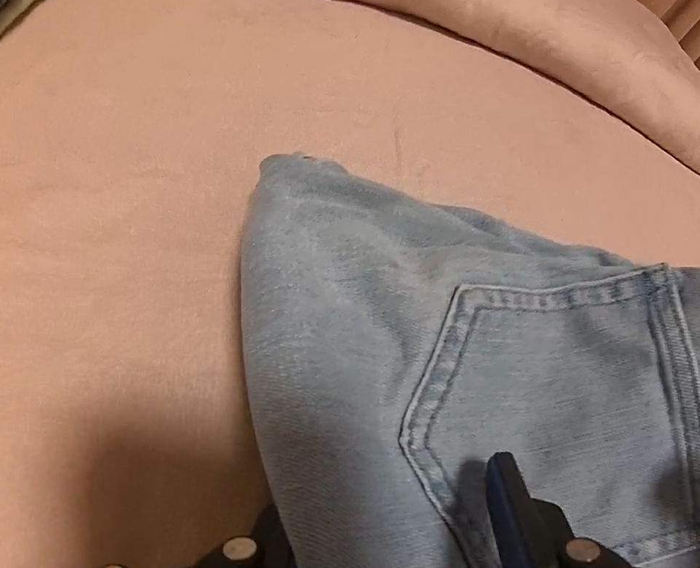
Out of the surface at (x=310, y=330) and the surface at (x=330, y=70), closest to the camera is the surface at (x=310, y=330).
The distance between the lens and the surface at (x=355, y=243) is 0.165m.
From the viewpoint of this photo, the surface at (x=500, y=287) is 0.154m away.
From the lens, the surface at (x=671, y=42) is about 0.659m away.
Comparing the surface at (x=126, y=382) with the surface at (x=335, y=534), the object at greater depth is the surface at (x=126, y=382).
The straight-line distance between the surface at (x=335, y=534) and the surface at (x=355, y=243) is 0.102m.
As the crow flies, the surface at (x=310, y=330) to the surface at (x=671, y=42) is 0.998m.
